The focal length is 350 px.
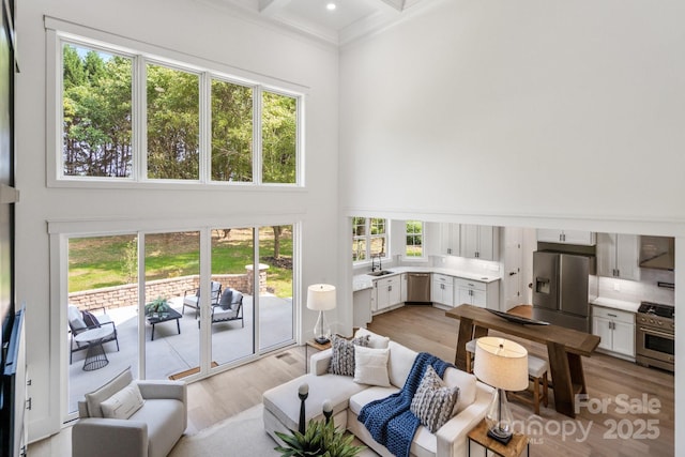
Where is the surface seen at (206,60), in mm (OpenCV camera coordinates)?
(-2024, -2493, 5188)

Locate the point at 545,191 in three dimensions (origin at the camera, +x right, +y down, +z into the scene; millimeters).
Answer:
(2501, -462, 4312)

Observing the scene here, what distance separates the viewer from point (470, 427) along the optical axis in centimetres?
344

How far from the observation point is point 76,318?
441 centimetres

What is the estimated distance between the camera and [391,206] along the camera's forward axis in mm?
6133

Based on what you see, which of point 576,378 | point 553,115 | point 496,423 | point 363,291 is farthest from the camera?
point 363,291

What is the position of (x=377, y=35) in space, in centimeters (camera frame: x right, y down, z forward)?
(62, -342, 621)

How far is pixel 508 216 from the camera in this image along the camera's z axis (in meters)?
4.62

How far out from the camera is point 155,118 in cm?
495

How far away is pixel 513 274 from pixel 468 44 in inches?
229

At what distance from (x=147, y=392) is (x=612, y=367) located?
7.09 meters

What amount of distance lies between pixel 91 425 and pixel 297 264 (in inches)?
149

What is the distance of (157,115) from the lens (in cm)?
498

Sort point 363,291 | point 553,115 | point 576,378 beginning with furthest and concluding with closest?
point 363,291 > point 576,378 > point 553,115

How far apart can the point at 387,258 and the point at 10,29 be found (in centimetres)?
832

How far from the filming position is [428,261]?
9625 mm

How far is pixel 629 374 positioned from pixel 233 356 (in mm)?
6479

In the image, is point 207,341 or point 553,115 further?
point 207,341

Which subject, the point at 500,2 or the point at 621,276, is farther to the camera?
the point at 621,276

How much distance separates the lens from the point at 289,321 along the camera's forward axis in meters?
6.60

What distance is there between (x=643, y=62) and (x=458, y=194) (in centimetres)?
242

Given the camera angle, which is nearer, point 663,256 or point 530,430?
point 530,430

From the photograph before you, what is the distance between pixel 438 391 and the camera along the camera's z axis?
3.66m
